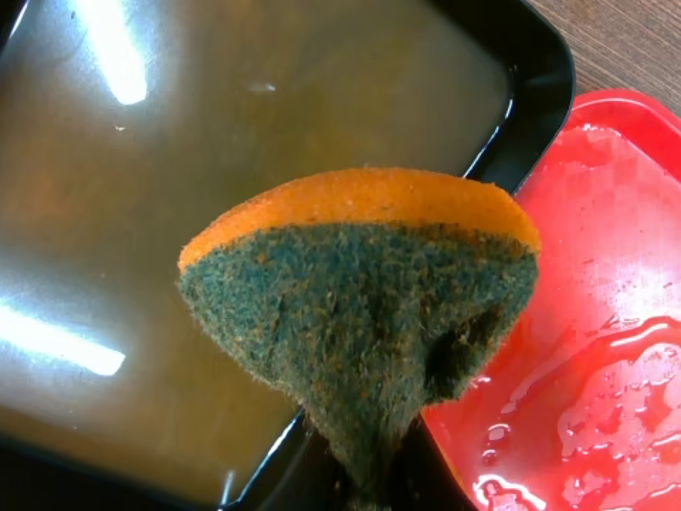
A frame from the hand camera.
What depth would a depth sensor at the camera report for the black tray at [202, 185] (mm)? 194
What depth would a depth sensor at the camera report for the point at [527, 375] (mm)? 240
What depth would a depth sensor at the camera report for the point at [264, 297] (mm)? 70
What depth would a depth sensor at the camera report for the red tray at [668, 327] (mm)? 242
What depth would a depth sensor at the camera report for the point at [94, 149] (mm)? 186
What depth would a depth sensor at the camera report for the point at [643, 379] (mm)? 250
Camera-to-point at [651, 351] range (mm)? 245
